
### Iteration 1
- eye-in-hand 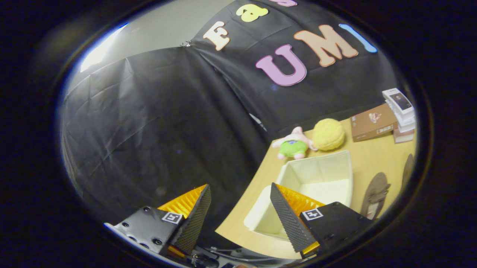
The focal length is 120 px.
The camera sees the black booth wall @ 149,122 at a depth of 0.505 m.
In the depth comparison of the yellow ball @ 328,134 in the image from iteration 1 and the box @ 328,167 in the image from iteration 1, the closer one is the box.

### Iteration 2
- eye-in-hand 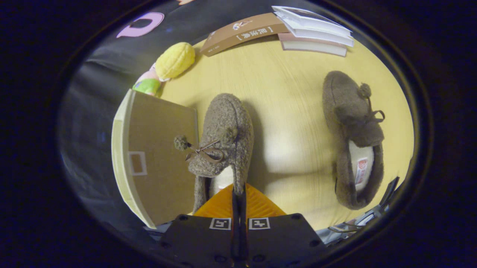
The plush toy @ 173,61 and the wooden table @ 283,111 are 0.368 m apart.
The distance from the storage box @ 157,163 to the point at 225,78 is 0.257 m.

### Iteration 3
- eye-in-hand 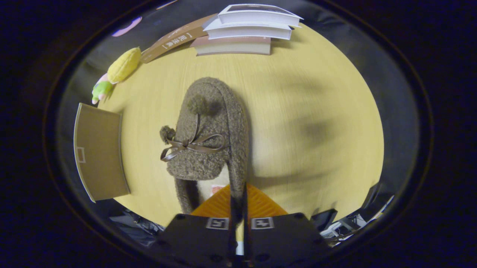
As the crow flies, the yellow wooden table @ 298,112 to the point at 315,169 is 0.107 m.
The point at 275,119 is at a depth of 0.176 m.
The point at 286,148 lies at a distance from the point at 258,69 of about 0.166 m.

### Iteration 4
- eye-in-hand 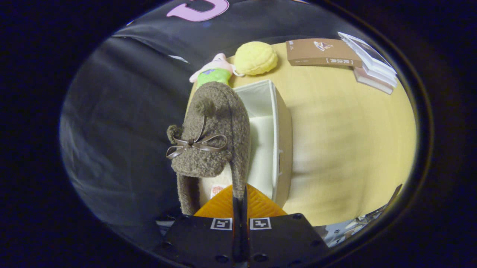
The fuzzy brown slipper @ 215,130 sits 0.123 m from the camera.

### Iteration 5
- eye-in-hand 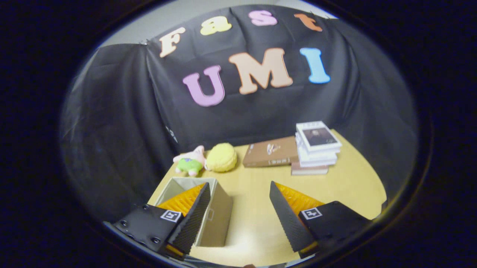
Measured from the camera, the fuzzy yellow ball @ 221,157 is 0.590 m away.
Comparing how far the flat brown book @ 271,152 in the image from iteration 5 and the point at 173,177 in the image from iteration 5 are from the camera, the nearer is the point at 173,177 in the image from iteration 5.
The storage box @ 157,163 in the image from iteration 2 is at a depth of 0.162 m.
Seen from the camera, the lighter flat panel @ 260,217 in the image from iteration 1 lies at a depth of 0.231 m.
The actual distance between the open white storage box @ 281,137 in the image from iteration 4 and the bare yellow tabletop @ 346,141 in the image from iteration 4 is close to 0.213 m.
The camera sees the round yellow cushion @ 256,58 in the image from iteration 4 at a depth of 0.307 m.
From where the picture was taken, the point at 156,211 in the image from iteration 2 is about 0.124 m away.
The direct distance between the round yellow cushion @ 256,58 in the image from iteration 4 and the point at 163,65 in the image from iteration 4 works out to 0.711 m.
